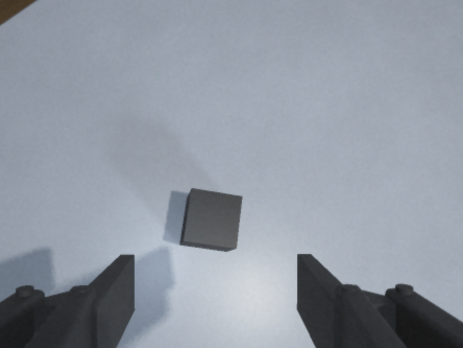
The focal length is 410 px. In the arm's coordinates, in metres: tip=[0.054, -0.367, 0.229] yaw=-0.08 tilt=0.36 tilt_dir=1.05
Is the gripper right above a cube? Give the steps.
Cube: pixel (211, 221)
Going straight down, the gripper lands at: (185, 280)
Offset right in the image ≈ 0.012 m
Offset up in the image ≈ 0.036 m
Image right, in the arm's axes = (cos(yaw), sin(yaw)) = (cos(-0.08), sin(-0.08)) = (0.997, -0.080)
Image up, in the arm's axes = (-sin(yaw), cos(yaw)) = (0.080, 0.997)
Move = offset right * image right + offset up * image up = 0.012 * (0.997, -0.080) + 0.036 * (0.080, 0.997) = (0.015, 0.035) m
Goal = tip + move = (0.054, -0.367) + (0.015, 0.035) = (0.069, -0.332) m
Length of the move = sqrt(0.015^2 + 0.035^2) = 0.038 m
Lined up (within 0.02 m)? 0.038 >= 0.02, so no
